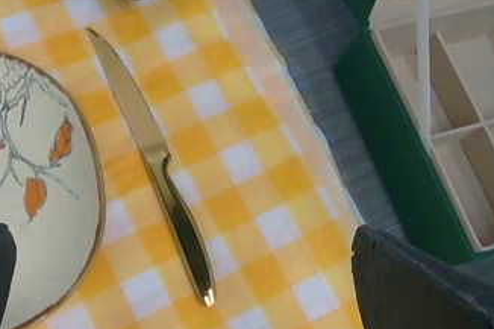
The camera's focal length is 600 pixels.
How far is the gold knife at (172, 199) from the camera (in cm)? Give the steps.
Actual size ≈ 19.8 cm
Endpoints: (108, 42), (214, 300)
Size in the image = √((214 - 108)² + (300 - 42)²) = 279 px
Depth = focal length · actual size / size in the image = 600 · 19.8 / 279 = 42.6 cm
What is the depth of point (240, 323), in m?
0.379
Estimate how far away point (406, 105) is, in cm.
39.2
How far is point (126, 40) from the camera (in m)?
0.436
